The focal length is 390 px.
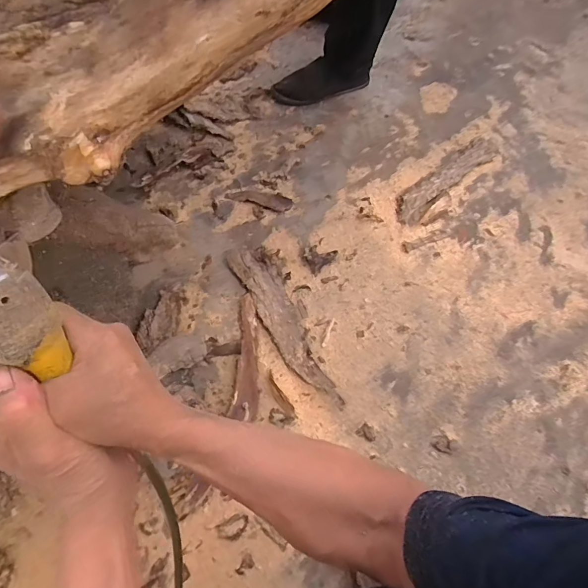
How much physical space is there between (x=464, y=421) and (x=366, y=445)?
0.609 feet

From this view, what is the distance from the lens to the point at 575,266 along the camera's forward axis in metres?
0.880

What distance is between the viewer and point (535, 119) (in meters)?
1.107

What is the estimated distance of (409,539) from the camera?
29.0cm

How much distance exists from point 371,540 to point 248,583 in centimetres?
40.0

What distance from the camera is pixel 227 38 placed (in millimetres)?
275

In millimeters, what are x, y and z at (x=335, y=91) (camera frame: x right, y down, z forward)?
(111, -549, 1058)

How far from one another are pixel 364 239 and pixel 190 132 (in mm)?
541

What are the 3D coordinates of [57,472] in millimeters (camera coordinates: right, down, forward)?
(-159, 120, 260)

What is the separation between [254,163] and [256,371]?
1.753 ft

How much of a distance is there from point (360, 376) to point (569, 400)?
0.388 metres

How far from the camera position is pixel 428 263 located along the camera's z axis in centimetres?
85.9

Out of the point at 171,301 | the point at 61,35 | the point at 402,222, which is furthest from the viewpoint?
the point at 402,222

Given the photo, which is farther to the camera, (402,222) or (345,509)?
(402,222)

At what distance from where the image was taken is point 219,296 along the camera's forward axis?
0.823m

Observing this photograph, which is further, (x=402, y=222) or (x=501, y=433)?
(x=402, y=222)

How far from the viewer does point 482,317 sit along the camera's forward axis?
809mm

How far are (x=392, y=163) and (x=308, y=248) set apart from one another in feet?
1.113

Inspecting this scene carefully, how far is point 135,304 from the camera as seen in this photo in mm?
841

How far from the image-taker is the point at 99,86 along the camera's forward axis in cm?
26.2

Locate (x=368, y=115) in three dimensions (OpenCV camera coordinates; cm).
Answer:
(20.1, -48.2, 105.6)

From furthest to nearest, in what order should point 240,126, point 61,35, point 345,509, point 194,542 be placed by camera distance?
point 240,126 → point 194,542 → point 345,509 → point 61,35
